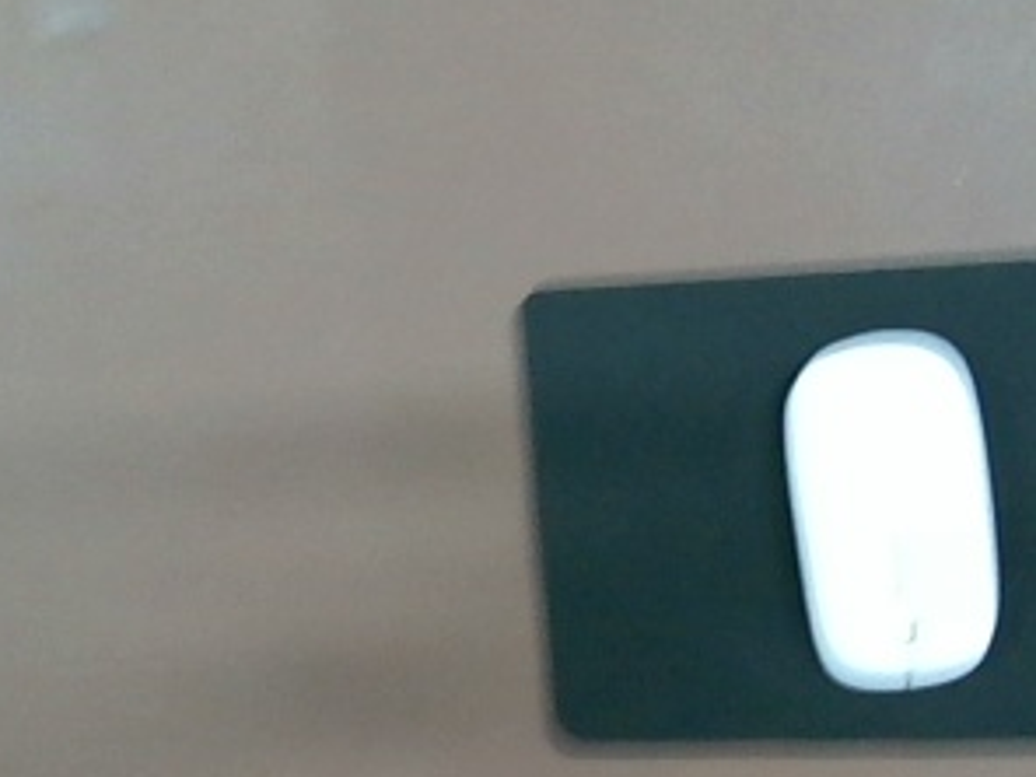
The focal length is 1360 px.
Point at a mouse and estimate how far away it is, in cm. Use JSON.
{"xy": [887, 460], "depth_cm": 42.1}
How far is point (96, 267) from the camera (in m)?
0.471
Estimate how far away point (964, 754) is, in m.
0.453
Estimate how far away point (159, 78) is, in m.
0.454
